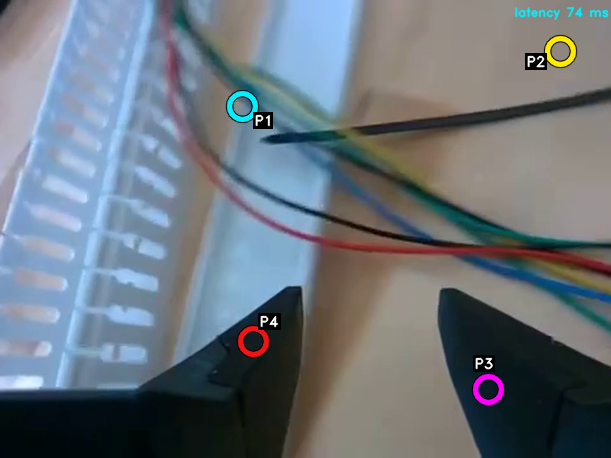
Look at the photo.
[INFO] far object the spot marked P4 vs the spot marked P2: the spot marked P2
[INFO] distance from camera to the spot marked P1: 22.3 cm
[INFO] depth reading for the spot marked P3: 7.6 cm
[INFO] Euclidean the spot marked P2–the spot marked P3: 15.9 cm
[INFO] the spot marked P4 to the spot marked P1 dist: 17.4 cm
